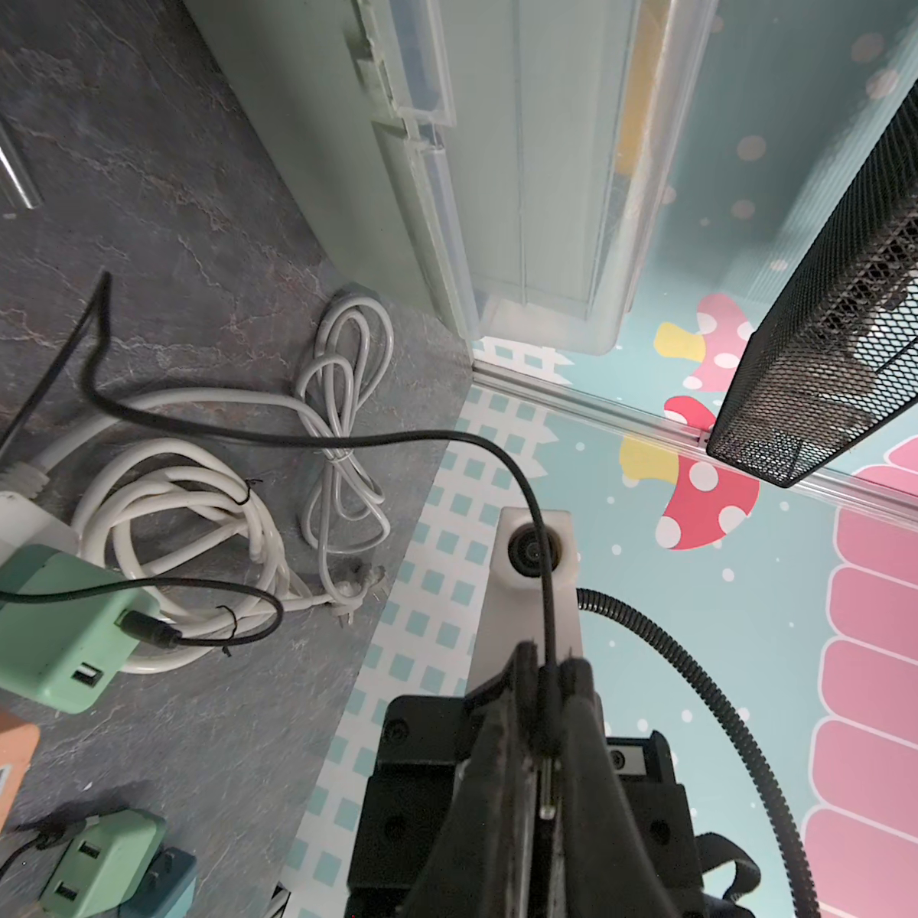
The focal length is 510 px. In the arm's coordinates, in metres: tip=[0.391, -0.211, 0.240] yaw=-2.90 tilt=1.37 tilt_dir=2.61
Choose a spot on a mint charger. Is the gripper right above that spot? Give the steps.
Mint charger: at (38, 629)
Going straight down, the gripper lands: left of the image
Error right in the image ≈ -0.027 m (measured parallel to the ground, though from here the point appears right of the landing spot)
Error up in the image ≈ -0.073 m
Image right, in the arm's axes = (cos(yaw), sin(yaw)) = (cos(-2.90), sin(-2.90)) = (-0.971, -0.239)
Image up, in the arm's axes = (-sin(yaw), cos(yaw)) = (0.239, -0.971)
Move = error right × image right + error up × image up = -0.027 × (-0.971, -0.239) + (-0.073) × (0.239, -0.971) = (0.009, 0.077) m
Target = tip + move = (0.391, -0.211) + (0.009, 0.077) = (0.400, -0.134) m
Distance to move = √(0.009² + 0.077²) = 0.078 m
Lined up (within 0.02 m)? 0.078 ≥ 0.02, so no
